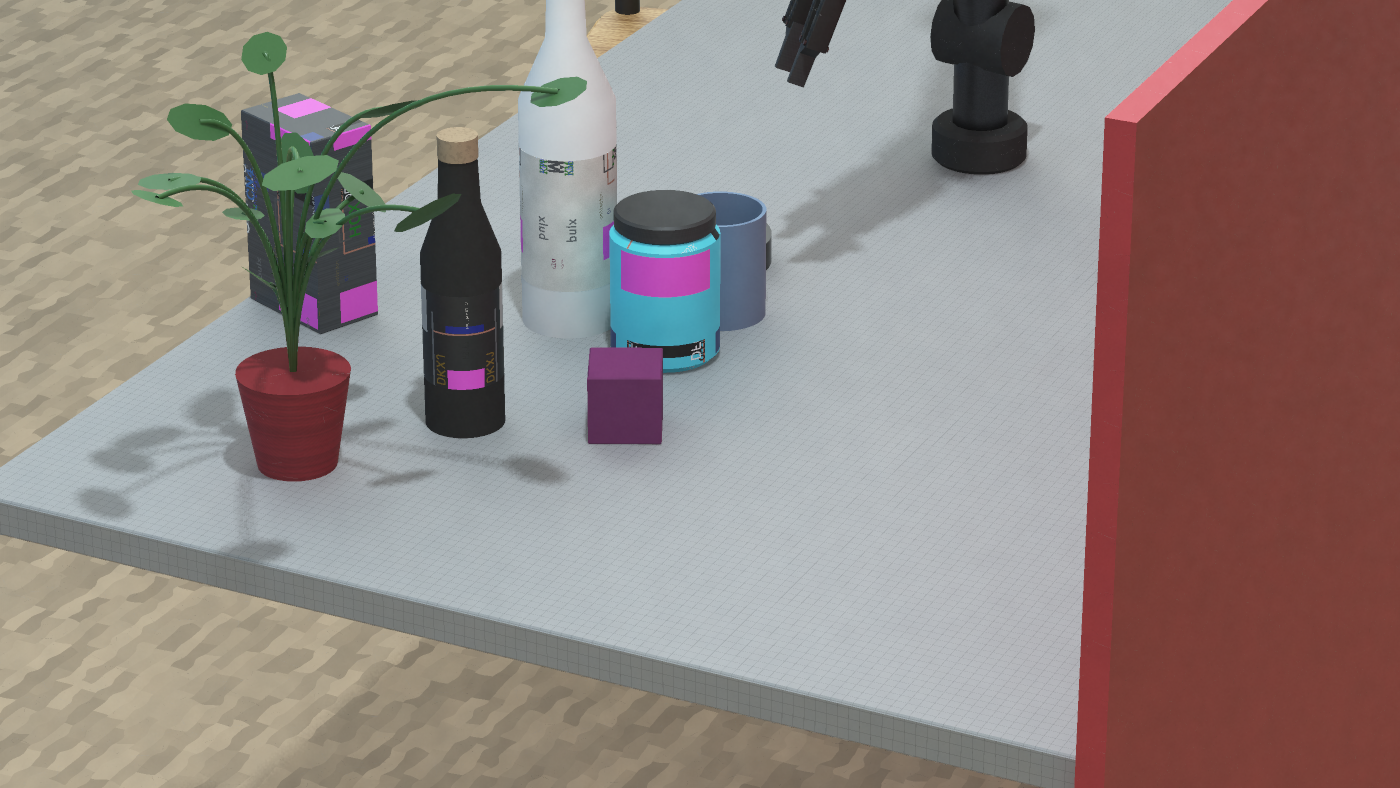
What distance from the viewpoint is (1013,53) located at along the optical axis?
3.421m

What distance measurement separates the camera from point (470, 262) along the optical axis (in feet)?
9.604

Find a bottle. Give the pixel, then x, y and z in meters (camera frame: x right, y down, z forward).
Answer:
(462, 301), at (-0.174, -0.068, 2.938)

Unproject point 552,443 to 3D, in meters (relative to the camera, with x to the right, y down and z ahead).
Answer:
(-0.110, 0.037, 2.978)

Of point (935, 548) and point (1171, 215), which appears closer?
point (1171, 215)

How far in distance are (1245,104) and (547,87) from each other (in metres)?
0.495

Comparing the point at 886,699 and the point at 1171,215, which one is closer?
the point at 1171,215

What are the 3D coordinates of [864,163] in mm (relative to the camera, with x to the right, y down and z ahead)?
(143, -200, 3478)

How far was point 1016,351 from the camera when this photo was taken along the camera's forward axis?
3125 millimetres

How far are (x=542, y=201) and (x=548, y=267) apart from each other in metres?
0.055

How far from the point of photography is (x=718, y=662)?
2.676 meters

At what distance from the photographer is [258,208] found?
3.169 meters

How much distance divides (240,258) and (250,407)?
2144 mm

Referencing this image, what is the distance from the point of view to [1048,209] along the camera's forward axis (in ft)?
11.103

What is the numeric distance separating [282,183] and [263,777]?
4.420 feet

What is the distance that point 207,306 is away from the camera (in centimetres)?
488.7

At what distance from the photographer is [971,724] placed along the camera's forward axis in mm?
2601

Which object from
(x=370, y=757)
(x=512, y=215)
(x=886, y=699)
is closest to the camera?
(x=886, y=699)
